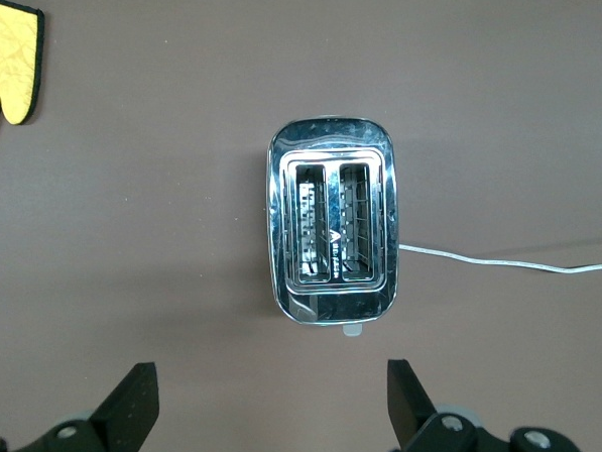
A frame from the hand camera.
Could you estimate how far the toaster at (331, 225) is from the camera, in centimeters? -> Roughly 47.3 cm.
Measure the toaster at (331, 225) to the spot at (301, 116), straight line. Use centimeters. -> Around 24.3 cm.
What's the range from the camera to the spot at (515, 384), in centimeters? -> Depth: 66.2 cm.
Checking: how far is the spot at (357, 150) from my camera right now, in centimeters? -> About 45.9 cm.
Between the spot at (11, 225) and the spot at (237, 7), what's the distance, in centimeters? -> ~51.3 cm
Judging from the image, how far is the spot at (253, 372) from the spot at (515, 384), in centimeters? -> It comes to 44.7 cm.
